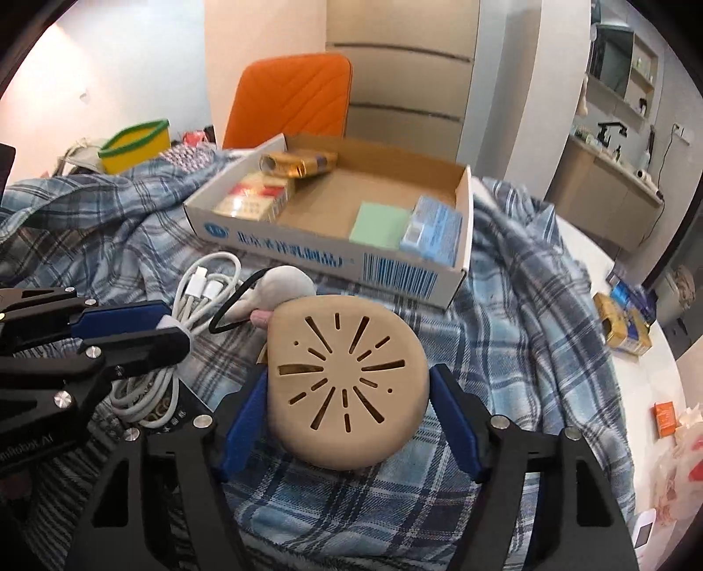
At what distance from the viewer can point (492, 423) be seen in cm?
7.1

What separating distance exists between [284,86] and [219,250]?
0.519m

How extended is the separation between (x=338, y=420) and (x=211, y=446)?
1.91 inches

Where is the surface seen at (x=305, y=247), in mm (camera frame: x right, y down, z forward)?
(-32, -34, 184)

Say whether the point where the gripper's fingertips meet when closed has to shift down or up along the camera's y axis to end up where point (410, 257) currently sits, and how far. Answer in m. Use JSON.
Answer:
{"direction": "up", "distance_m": 0.060}

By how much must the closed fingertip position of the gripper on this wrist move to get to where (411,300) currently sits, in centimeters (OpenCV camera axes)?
(4.1, -3.3, 5.7)

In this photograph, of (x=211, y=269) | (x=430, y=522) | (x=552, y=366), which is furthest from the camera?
(x=211, y=269)

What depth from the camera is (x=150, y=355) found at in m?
0.085

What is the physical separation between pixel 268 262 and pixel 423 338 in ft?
0.431

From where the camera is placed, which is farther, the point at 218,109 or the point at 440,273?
the point at 218,109

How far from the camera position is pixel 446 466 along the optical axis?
116 mm

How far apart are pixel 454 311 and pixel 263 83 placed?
0.675 meters

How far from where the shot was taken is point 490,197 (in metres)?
0.319

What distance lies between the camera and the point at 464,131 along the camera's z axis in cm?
119.4

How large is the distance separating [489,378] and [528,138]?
1110 mm

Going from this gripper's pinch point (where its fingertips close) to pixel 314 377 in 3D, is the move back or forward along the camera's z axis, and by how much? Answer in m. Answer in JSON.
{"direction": "back", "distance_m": 0.025}

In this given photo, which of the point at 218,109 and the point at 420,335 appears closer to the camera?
the point at 420,335

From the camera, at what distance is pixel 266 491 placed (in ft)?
0.343

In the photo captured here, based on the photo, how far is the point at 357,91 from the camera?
752mm

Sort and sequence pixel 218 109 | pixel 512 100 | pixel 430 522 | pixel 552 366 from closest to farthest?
pixel 430 522 < pixel 552 366 < pixel 512 100 < pixel 218 109

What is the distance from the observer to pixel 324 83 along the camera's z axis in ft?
1.436

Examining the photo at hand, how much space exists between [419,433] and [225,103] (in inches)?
73.76

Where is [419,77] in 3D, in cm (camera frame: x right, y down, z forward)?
(23.2, -74.1, 66.7)

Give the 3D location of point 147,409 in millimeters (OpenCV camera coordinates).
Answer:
(-98, 55, 94)

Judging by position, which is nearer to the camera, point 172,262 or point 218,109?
point 172,262

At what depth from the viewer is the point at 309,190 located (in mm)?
278

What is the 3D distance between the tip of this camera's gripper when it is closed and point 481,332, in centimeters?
9.5
